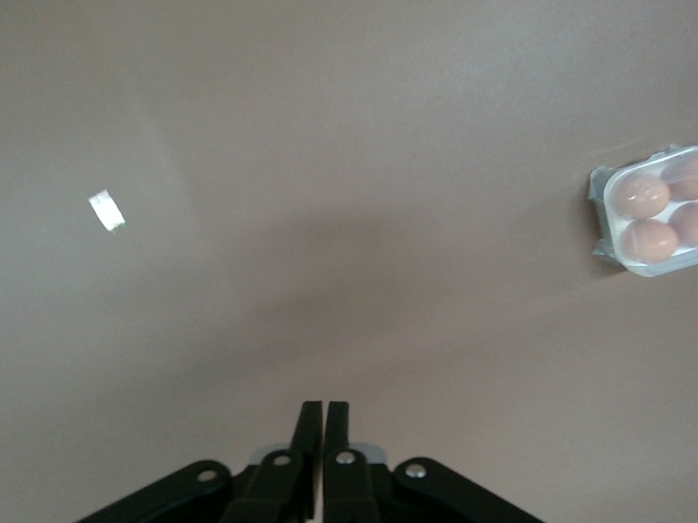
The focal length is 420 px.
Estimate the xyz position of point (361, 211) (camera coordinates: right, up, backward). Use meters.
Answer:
(0.009, 0.056, -0.434)

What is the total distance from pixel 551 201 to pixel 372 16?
0.25m

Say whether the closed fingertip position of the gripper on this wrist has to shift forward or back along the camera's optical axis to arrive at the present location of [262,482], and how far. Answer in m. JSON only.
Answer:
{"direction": "back", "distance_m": 0.057}

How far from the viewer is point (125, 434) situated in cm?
52.1

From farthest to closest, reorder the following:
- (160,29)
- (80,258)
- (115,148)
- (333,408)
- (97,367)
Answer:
(97,367)
(80,258)
(115,148)
(160,29)
(333,408)

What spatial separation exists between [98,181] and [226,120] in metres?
0.15

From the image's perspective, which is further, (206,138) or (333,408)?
(206,138)

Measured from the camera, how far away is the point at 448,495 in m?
0.10

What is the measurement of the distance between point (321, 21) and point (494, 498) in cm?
41.1

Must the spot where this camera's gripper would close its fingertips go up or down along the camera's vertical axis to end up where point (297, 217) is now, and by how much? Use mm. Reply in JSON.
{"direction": "up", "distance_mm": 113}

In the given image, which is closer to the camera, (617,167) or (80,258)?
(617,167)

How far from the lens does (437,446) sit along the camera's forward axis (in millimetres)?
498

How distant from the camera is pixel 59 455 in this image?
0.54 metres

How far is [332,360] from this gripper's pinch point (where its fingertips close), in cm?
31.7

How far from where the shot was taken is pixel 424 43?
0.39 meters

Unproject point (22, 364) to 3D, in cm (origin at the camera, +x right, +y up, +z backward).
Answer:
(-39.8, -11.8, -50.5)

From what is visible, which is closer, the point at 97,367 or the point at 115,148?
the point at 115,148

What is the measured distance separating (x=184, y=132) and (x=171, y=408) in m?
0.32

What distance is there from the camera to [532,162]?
1.349 ft

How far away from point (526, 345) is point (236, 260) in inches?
12.92

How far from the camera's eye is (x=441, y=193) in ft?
1.39

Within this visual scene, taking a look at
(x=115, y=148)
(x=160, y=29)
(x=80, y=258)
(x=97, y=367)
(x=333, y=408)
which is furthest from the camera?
(x=97, y=367)

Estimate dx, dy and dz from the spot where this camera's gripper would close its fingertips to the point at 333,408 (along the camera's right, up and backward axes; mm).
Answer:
(3, 9, 7)

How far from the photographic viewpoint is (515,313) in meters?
0.45

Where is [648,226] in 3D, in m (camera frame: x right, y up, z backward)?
(0.265, 0.036, -0.375)

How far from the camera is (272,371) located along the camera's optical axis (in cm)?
48.6

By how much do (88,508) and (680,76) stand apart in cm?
83.2
